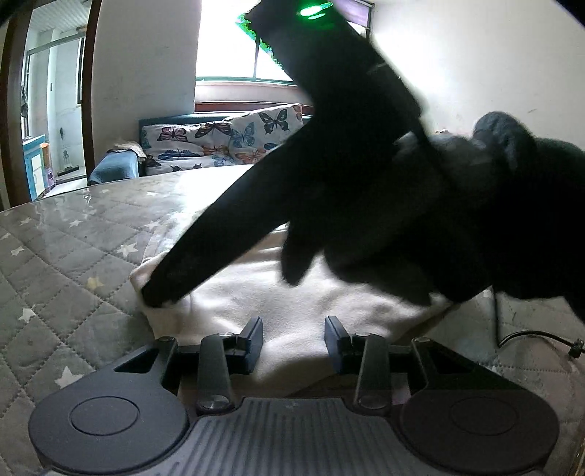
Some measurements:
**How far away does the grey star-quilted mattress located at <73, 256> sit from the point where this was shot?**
About 0.233 meters.

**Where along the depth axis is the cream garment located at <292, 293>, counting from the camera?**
About 0.203 meters.

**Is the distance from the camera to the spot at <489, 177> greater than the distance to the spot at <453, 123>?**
No.

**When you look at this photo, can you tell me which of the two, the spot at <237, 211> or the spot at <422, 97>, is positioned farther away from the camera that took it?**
The spot at <422, 97>.

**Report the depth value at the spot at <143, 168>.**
About 1.380 meters.

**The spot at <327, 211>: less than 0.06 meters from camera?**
No.

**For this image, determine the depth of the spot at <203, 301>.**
About 0.189 meters.

